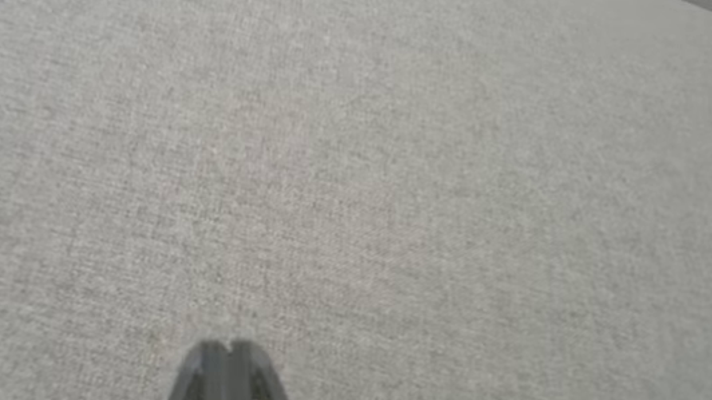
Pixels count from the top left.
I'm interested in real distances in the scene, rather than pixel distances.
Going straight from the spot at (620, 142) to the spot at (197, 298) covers 17 cm.
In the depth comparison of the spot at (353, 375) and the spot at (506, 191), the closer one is the spot at (353, 375).
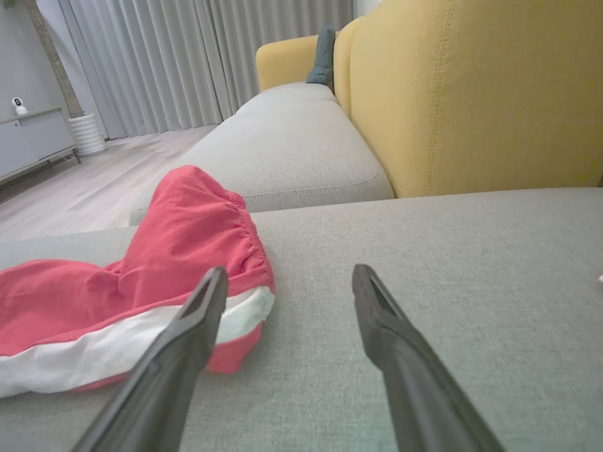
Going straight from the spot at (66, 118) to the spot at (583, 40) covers 380 cm.
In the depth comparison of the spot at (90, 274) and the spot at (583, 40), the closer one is the spot at (90, 274).
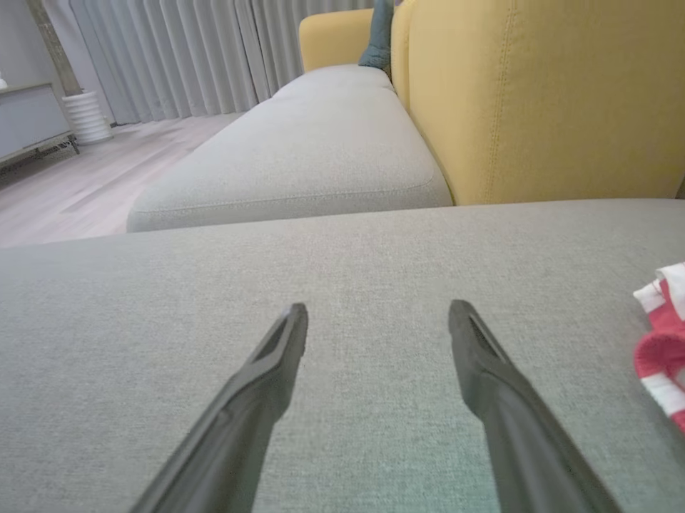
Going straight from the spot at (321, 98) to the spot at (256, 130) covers 41 cm.
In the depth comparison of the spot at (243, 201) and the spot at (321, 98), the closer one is the spot at (243, 201).
